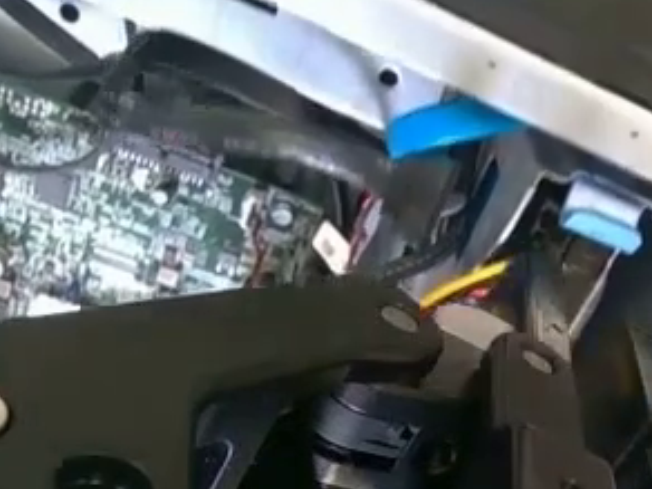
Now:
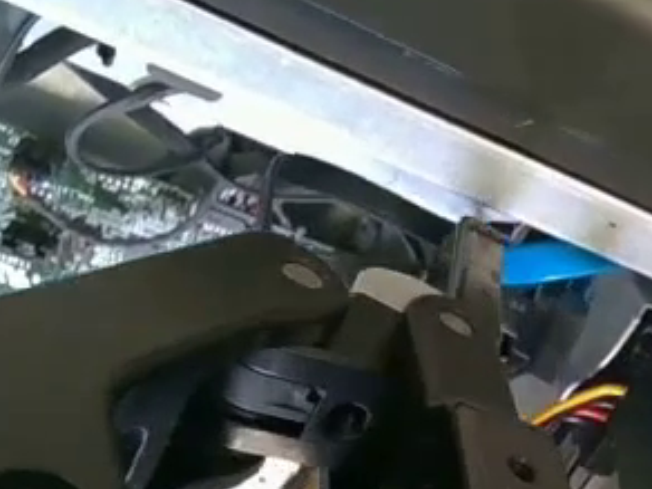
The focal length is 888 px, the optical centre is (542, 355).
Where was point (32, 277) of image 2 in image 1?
out of view
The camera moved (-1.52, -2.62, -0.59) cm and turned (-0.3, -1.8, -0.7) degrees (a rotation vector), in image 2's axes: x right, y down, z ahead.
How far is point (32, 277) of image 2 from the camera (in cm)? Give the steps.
In image 1: out of view, so can't triangulate
Estimated depth ≈ 31.2 cm
